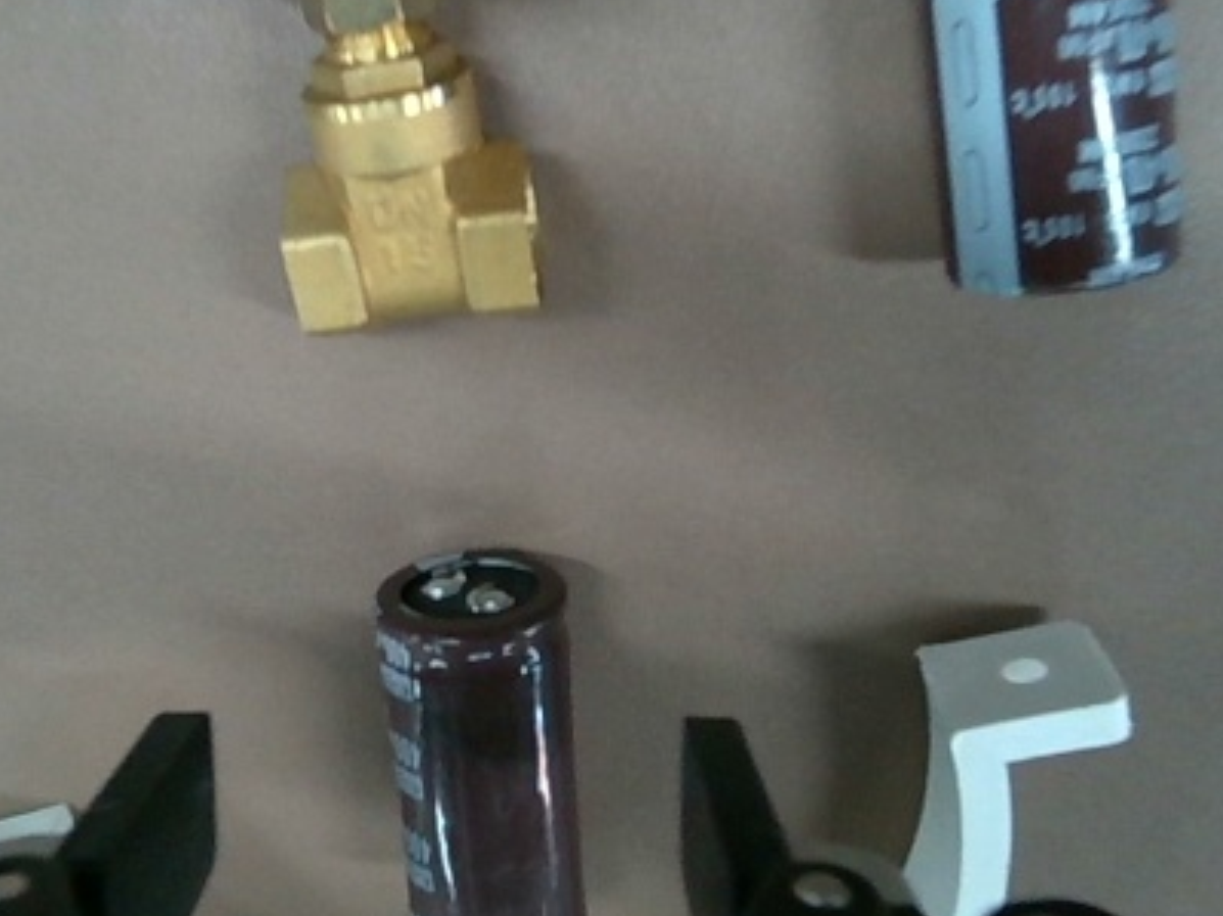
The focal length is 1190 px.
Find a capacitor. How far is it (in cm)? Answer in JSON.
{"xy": [482, 767], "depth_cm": 17.6}
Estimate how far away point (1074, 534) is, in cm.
18.9
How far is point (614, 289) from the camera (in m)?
0.183
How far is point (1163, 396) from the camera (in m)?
0.182
